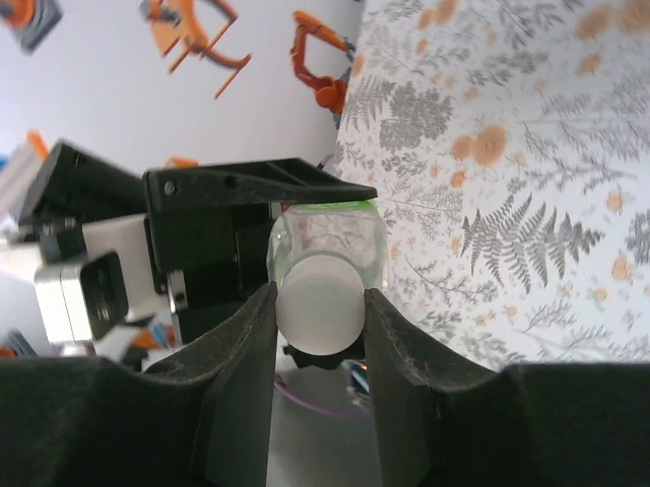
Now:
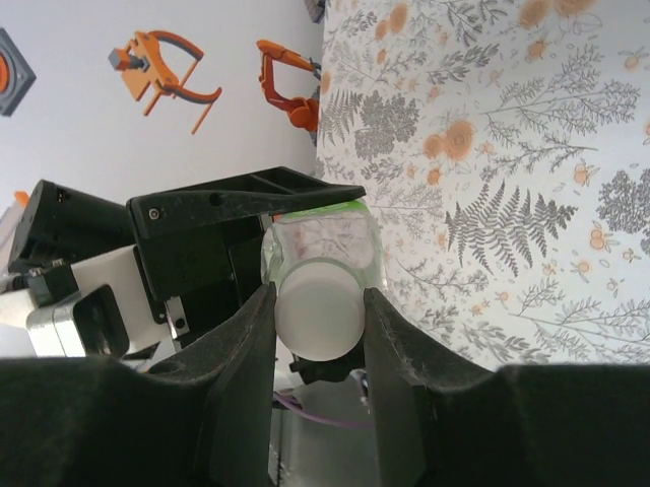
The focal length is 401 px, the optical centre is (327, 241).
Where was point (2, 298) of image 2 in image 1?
[13, 249]
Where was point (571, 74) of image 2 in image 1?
[622, 95]
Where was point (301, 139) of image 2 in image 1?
[324, 119]
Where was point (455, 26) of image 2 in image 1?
[505, 27]
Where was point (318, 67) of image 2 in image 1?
[352, 48]
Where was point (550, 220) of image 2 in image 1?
[574, 242]
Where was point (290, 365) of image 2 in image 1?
[284, 348]
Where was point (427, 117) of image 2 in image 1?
[460, 117]
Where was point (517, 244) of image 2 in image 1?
[534, 260]
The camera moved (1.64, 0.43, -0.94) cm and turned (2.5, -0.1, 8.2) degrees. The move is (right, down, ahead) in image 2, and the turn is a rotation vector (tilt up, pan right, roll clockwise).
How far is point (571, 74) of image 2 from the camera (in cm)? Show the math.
In image 1: (622, 95)
Lens distortion: small
Without the rotation = (622, 95) rotated by (-2.5, 0.1, -8.2) degrees = (596, 75)
Parallax in x = 596 - 571 = 25 px
Pixels from centre = 596 - 327 = 269 px
Depth = (focal length * move right - pixels from centre * move ahead) / parallax = (401 * 1.64 - 269 * (-0.94)) / 25 = (657.64 - (-252.86)) / 25 = 910.5 / 25 = 36.4 cm
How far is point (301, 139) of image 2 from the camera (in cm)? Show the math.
In image 1: (324, 119)
Lens distortion: small
Without the rotation = (324, 119) rotated by (-2.5, 0.1, -8.2) degrees = (309, 139)
Parallax in x = 309 - 301 = 8 px, too small to triangulate
Depth: about 84.6 cm
